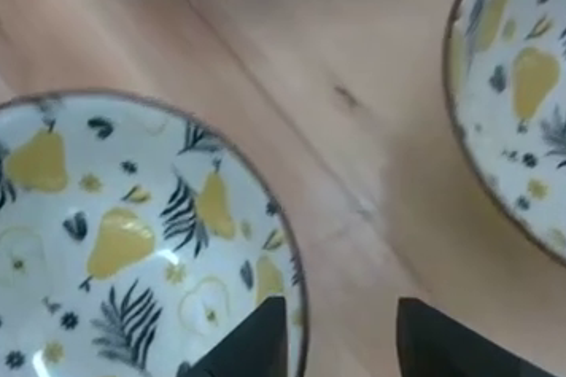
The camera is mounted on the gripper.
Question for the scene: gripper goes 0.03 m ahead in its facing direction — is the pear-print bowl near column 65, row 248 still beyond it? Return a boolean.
True
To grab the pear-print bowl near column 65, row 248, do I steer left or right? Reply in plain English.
Measured against the claw, the pear-print bowl near column 65, row 248 lies left.
